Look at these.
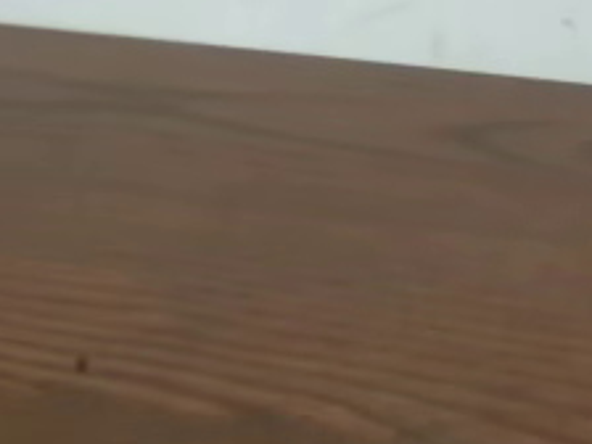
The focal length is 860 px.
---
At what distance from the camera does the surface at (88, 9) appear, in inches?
26.0 inches
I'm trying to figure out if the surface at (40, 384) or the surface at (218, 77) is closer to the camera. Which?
the surface at (40, 384)
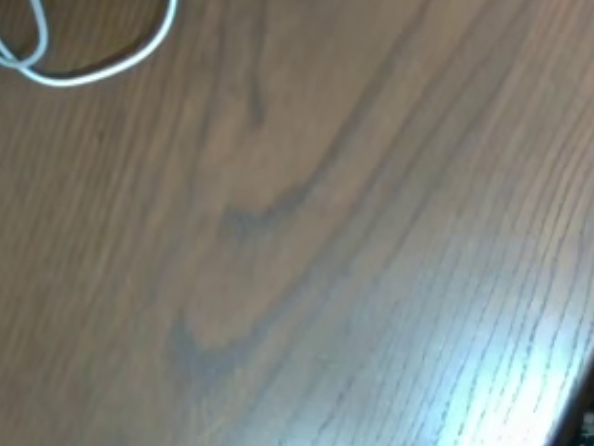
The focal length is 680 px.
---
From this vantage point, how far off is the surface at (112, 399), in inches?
13.1 inches
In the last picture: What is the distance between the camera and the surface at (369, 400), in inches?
13.4 inches
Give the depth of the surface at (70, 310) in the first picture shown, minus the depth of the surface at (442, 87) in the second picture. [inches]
2.2 inches
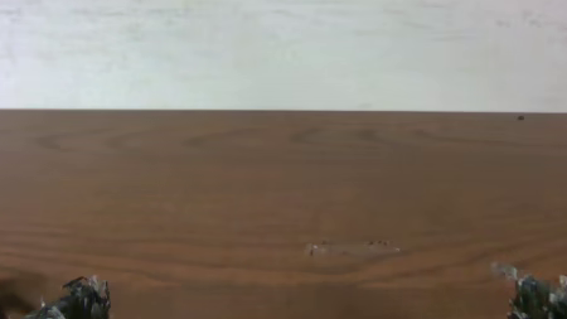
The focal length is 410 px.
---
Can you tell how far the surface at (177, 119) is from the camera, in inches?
23.6 inches
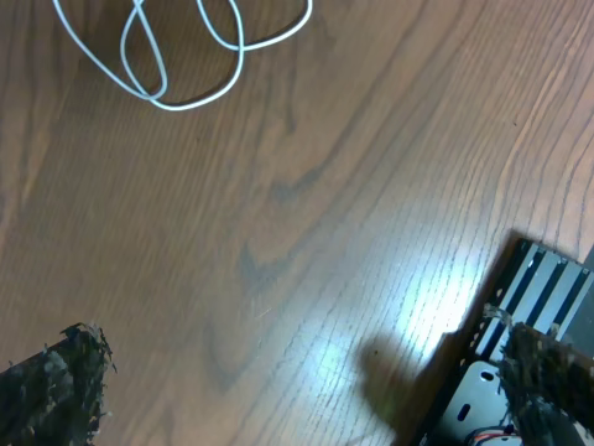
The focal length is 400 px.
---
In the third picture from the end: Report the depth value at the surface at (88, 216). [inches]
13.0 inches
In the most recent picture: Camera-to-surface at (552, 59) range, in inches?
12.5 inches
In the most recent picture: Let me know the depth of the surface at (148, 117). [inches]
12.7 inches
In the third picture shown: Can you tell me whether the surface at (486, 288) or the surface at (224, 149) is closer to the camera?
the surface at (486, 288)
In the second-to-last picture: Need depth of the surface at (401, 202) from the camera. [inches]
16.4 inches
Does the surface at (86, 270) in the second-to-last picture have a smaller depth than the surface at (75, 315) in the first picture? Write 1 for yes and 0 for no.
1
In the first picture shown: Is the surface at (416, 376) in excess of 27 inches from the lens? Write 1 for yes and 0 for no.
0
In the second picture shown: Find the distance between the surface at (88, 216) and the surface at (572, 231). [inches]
9.4 inches
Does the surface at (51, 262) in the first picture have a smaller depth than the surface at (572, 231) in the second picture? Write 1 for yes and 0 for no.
0
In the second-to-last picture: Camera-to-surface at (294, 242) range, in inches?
14.3 inches
